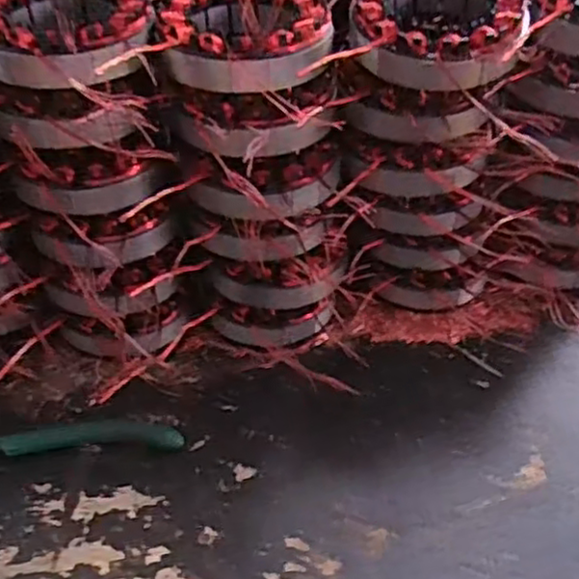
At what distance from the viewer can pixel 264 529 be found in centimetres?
36.6

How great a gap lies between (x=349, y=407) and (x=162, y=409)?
4.34 inches

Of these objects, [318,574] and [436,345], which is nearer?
[318,574]

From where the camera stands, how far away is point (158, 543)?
0.359 meters

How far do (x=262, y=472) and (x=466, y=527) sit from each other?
0.113 m

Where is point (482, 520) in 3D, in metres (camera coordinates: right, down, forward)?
(0.102, 0.122, 0.370)

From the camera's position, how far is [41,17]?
1.271 feet

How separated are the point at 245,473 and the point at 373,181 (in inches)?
7.02

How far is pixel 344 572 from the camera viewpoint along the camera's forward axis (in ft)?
1.151

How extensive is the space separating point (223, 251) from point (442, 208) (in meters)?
0.129

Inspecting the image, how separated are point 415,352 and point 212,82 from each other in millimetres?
206

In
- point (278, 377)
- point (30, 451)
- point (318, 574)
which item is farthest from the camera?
point (278, 377)

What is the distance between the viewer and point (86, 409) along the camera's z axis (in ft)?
1.370

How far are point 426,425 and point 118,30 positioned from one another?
26.4 centimetres

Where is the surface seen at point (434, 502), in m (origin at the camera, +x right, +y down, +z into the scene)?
(0.078, 0.114, 0.377)

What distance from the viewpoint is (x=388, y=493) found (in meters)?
0.381

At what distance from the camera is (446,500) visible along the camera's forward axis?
1.239ft

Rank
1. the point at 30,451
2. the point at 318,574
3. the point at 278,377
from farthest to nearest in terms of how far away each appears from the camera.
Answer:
the point at 278,377 → the point at 30,451 → the point at 318,574

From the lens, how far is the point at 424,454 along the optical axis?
0.398 metres

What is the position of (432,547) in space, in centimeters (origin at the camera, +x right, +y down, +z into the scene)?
(7.3, 13.3, 35.9)

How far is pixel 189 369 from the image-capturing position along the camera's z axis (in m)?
0.442

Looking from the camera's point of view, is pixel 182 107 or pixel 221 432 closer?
pixel 182 107

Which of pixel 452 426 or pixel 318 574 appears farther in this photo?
pixel 452 426
